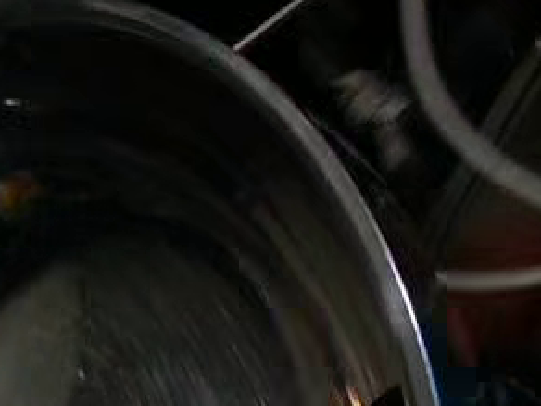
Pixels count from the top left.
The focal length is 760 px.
Pixel (358, 401) is less than 0.05 m from camera, true? (Y/N) Answer: N
is pixel (275, 108) nearer to camera compared to pixel (13, 388)
(Y/N) Answer: Y
Quick one: pixel (73, 256) or pixel (365, 379), which is farther out from the camera? Answer: pixel (73, 256)
